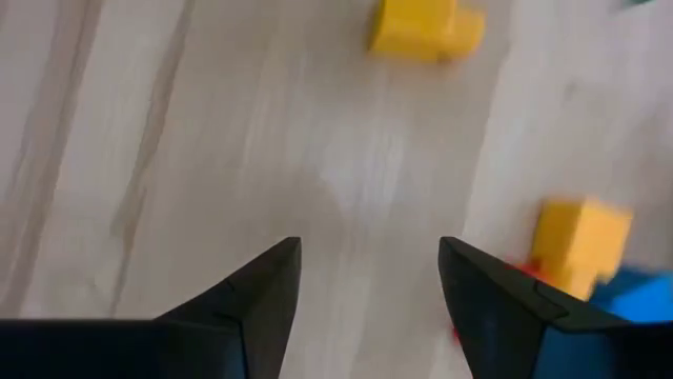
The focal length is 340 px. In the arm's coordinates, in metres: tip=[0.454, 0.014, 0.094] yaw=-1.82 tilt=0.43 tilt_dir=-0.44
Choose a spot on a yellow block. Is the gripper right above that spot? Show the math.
Yellow block: pixel (426, 30)
Going straight down, the gripper lands at: (343, 233)
Error right in the picture ≈ 0.040 m
Error up in the picture ≈ 0.109 m
Picture right, in the arm's axes = (cos(yaw), sin(yaw)) = (cos(-1.82), sin(-1.82)) = (-0.247, -0.969)
Picture up, in the arm's axes = (-sin(yaw), cos(yaw)) = (0.969, -0.247)
Move = error right * picture right + error up * picture up = 0.040 * (-0.247, -0.969) + 0.109 * (0.969, -0.247) = (0.096, -0.066) m
Target = tip + move = (0.454, 0.014) + (0.096, -0.066) = (0.550, -0.052) m
Length of the move = sqrt(0.096^2 + (-0.066)^2) = 0.116 m
Lined up (within 0.02 m)? 0.116 >= 0.02, so no
